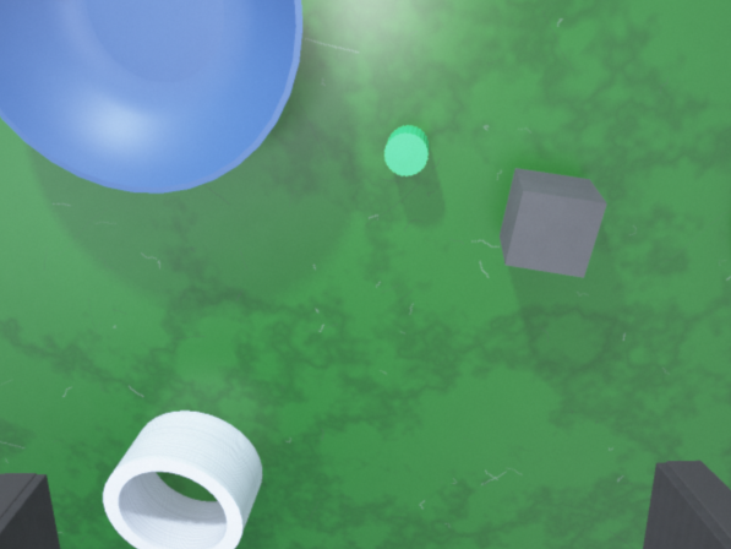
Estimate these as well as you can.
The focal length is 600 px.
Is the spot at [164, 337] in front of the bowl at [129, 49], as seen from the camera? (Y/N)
N
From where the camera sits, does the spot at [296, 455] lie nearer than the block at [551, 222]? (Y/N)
N
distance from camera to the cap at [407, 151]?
Approximately 0.311 m.
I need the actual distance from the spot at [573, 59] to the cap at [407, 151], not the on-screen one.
Looks like 0.093 m.
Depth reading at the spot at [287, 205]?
Around 0.352 m.
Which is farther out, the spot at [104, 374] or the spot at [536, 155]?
The spot at [104, 374] is further away.
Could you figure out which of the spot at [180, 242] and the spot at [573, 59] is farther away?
The spot at [180, 242], by depth.
